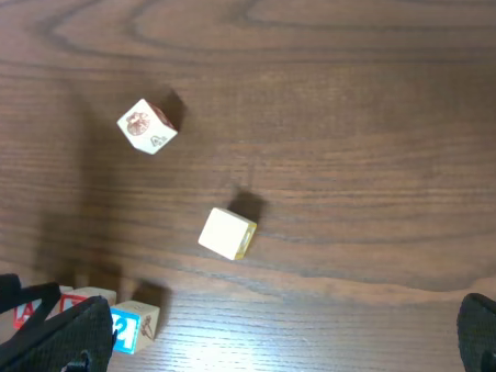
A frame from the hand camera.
How far does the white block @ x=228, y=230 sit from the gripper fingertips? 0.172 m.
